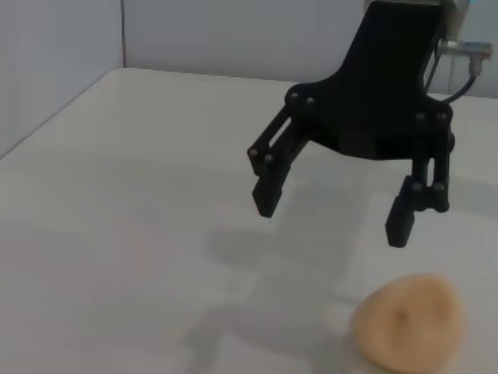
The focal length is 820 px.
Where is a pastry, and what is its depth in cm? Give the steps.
Location: (409, 324)
Edge pixels: (351, 325), (464, 325)
Size in the image = 464 - 351 = 113 px
True size ~ 6.4 cm
Depth = focal length * true size / size in the image = 820 * 6.4 / 113 = 46.4 cm
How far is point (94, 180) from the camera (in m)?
0.732
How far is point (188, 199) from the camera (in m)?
0.698
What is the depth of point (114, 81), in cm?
98.0
